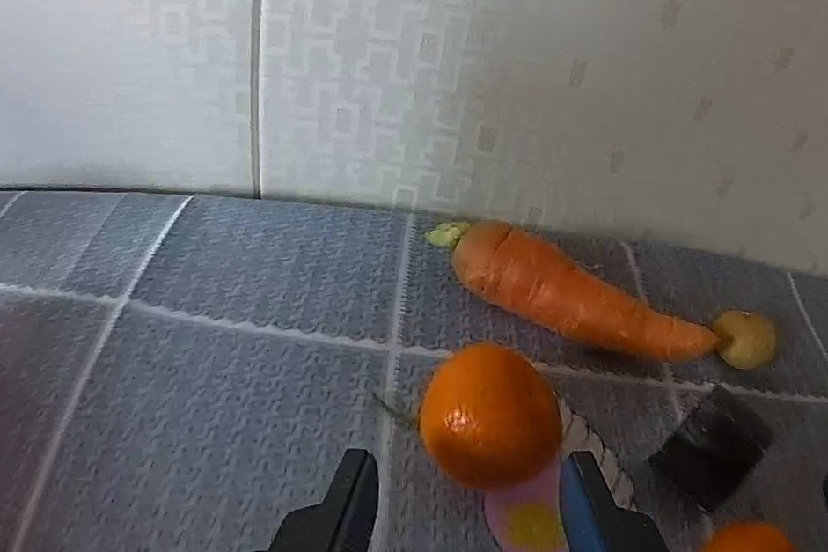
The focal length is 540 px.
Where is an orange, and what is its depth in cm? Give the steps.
Location: (487, 421)
Endpoints: (445, 361), (531, 476)
Apparent size = sqrt((531 - 445)^2 + (476 - 361)^2) = 144 px
Physical size ≈ 3.9 cm
Distance from the camera = focal length * physical size / apparent size = 540 * 3.9 / 144 = 14.6 cm
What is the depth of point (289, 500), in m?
0.141
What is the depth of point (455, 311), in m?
0.206
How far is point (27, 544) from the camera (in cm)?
10.7
